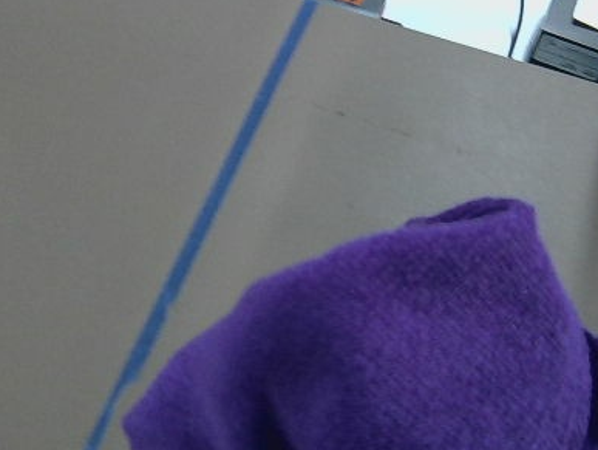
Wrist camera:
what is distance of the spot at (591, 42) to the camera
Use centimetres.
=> About 49.8 centimetres
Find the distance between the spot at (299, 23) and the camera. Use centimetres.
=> About 46.8 centimetres
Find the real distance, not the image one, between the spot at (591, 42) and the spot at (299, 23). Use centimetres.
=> About 21.3 centimetres
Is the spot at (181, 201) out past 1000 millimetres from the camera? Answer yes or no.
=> No
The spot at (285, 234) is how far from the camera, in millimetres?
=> About 410 millimetres
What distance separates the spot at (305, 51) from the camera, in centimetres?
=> About 45.9 centimetres
